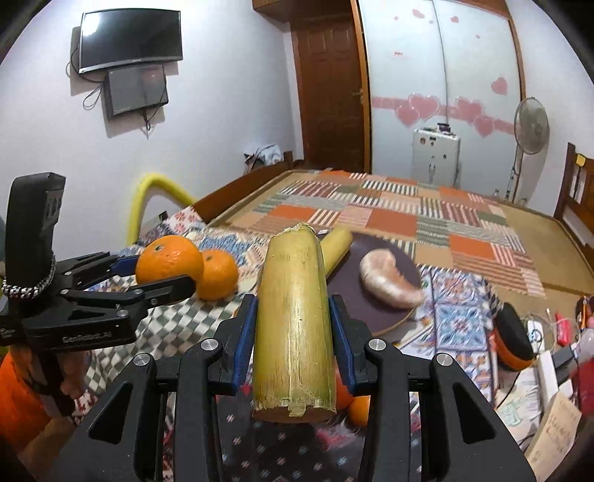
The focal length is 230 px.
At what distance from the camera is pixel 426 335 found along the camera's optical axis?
0.199 meters

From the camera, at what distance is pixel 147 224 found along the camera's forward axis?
1.220 m

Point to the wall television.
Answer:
[130, 35]

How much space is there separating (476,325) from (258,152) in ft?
6.414

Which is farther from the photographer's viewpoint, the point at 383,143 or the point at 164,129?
the point at 383,143

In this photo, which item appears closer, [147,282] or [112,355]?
[147,282]

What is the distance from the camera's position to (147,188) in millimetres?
1157

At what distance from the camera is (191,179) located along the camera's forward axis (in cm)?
146.9

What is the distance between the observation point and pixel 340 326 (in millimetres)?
92

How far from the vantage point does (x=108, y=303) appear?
0.354 ft

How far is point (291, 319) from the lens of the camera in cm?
9.5

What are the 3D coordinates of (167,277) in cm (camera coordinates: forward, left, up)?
(15.4, 9.2, -2.3)

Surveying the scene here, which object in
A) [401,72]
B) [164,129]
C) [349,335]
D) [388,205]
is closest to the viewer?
[349,335]

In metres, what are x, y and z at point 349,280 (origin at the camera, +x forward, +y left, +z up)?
(0.273, -0.073, -0.042)

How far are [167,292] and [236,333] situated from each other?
8.2 cm

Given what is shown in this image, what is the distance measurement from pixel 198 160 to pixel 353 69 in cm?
196.4

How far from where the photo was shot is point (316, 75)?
2141 mm

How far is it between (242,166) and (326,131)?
48.12 inches
